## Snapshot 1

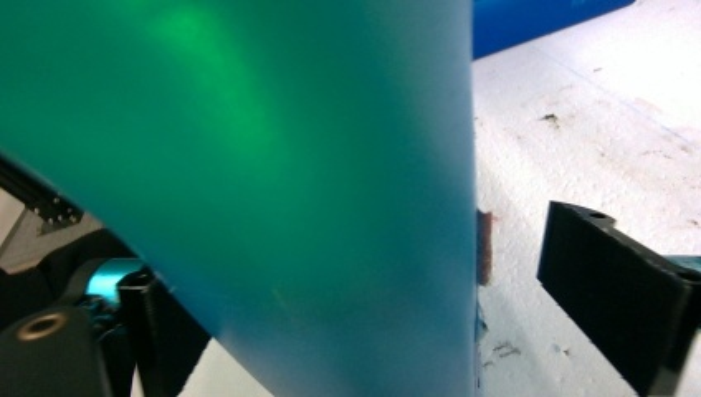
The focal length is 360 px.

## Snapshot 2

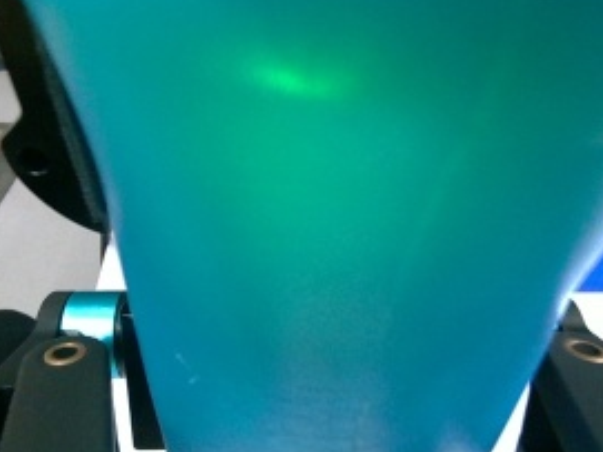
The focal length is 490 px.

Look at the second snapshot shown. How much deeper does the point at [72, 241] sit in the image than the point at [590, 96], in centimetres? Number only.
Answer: 113.2
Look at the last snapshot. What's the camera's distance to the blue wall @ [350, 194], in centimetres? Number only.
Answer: 4.5
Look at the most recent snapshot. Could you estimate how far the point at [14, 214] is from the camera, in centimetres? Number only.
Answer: 122.6
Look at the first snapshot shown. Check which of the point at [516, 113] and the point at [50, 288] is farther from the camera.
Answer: point at [50, 288]
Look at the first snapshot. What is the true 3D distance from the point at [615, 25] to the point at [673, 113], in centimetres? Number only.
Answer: 10.6
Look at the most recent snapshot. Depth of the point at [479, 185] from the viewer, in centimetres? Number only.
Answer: 4.5
